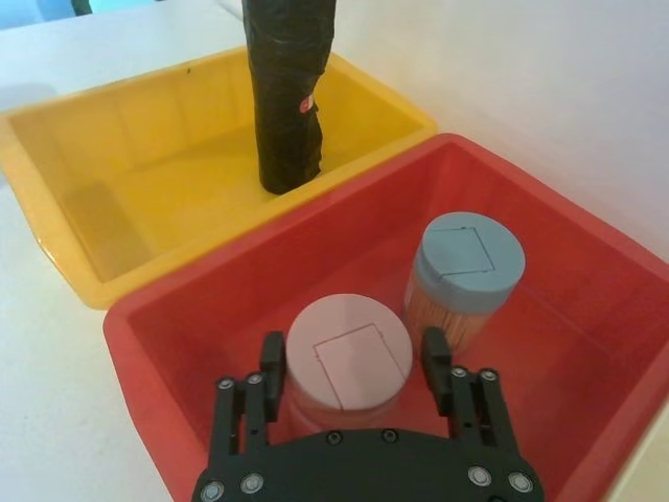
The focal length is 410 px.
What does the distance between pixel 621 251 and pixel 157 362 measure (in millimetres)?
249

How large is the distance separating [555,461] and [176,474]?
19.0 cm

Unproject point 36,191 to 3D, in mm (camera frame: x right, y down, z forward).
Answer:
(-165, -33, 224)

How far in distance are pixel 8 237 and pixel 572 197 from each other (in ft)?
1.345

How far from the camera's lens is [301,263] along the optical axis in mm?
246

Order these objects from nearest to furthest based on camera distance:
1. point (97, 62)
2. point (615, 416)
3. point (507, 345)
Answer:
point (615, 416), point (507, 345), point (97, 62)

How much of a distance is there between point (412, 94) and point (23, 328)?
1.138 ft

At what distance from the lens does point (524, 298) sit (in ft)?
0.914

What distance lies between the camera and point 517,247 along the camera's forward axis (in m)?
0.199

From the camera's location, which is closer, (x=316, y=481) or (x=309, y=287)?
(x=316, y=481)

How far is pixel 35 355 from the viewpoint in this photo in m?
0.241

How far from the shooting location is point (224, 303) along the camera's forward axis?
21.9 centimetres

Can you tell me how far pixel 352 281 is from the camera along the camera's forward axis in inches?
10.91

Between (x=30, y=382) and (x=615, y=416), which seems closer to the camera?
(x=615, y=416)

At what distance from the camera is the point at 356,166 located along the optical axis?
0.831 feet

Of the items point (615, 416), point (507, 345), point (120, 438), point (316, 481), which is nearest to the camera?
point (316, 481)

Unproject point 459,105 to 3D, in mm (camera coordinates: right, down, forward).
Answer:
(104, -123, 345)

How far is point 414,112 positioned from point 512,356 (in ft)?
0.595

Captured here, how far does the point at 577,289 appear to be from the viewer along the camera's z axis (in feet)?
0.841

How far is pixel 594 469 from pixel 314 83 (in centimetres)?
24.6

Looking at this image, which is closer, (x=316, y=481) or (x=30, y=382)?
(x=316, y=481)

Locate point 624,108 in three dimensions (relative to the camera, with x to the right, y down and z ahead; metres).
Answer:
(0.179, -0.089, 0.253)

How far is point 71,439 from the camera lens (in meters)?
0.214
